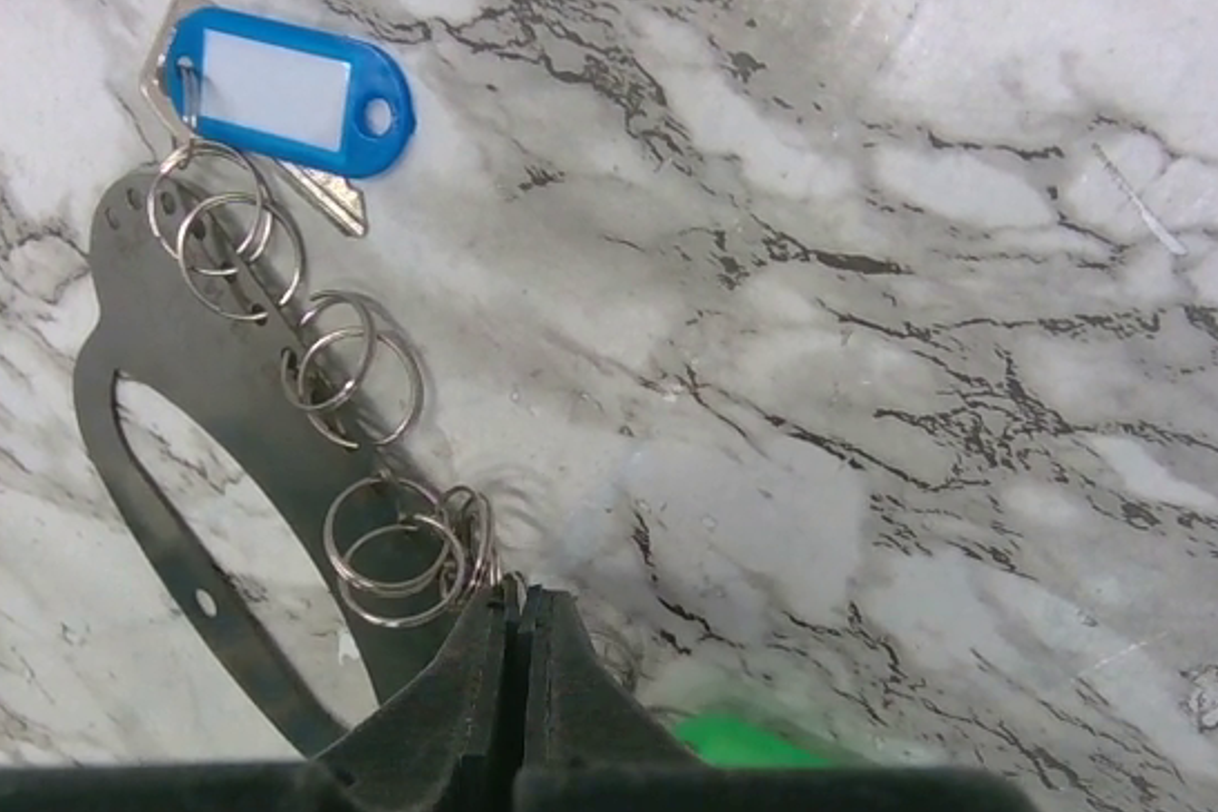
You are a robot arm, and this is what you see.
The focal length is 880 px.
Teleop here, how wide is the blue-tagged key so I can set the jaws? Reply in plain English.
The blue-tagged key is approximately 2.2 cm in width.
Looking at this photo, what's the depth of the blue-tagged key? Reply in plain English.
Looking through the camera, the blue-tagged key is about 15.0 cm away.
